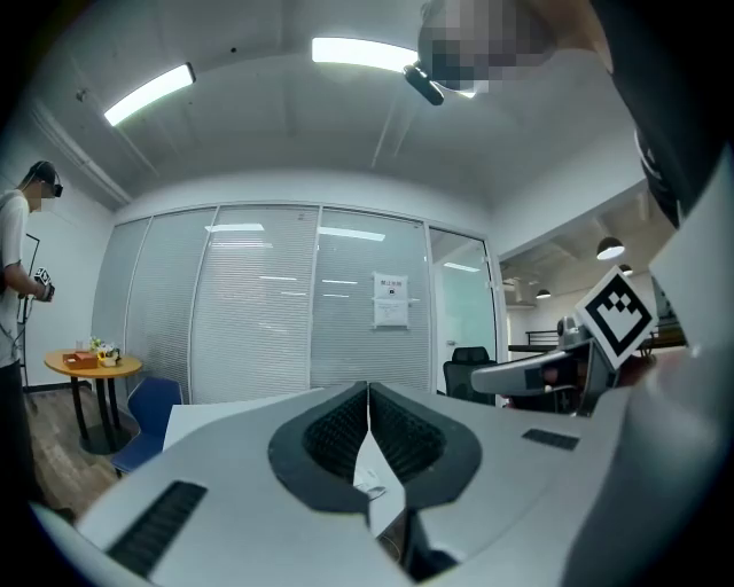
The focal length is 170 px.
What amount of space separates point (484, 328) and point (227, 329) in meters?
2.584

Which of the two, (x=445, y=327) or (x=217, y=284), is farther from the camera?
(x=445, y=327)

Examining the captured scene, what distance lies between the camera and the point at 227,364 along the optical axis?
115.2cm

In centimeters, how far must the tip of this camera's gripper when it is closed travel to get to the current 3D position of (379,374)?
141.4

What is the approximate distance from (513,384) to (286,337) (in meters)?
1.444

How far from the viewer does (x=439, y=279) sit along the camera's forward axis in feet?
5.685

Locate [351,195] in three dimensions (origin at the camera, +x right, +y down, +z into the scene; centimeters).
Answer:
(-16.3, -105.9, 170.4)

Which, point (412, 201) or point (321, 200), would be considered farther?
point (412, 201)

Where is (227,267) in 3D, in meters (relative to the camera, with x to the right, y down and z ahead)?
(-1.266, -0.237, 1.313)

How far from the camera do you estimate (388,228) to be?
168.4 cm

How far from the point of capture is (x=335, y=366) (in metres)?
1.323

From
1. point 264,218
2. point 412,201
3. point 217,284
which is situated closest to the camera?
point 217,284

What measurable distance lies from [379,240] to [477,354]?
1478mm

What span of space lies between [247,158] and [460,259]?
2957mm

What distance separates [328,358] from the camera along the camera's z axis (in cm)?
132.6

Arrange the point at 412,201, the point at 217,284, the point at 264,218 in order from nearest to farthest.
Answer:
the point at 217,284
the point at 264,218
the point at 412,201

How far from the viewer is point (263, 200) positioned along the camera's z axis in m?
1.516

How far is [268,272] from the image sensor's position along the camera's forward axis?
138.0 cm

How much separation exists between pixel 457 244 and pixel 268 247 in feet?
6.681

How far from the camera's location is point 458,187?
2010mm

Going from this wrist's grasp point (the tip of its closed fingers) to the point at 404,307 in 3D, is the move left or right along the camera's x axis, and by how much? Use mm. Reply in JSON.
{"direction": "right", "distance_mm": 333}

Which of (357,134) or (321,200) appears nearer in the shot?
(321,200)

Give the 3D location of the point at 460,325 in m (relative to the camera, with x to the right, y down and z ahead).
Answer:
(1.000, 0.336, 1.693)

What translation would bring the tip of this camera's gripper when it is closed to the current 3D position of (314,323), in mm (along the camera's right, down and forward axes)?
(-432, 195, 1253)

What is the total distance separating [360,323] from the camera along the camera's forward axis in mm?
1434

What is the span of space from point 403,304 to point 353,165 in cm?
172.9

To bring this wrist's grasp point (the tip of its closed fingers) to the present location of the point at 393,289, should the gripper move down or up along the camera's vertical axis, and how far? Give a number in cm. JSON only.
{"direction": "up", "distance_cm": 9.1}
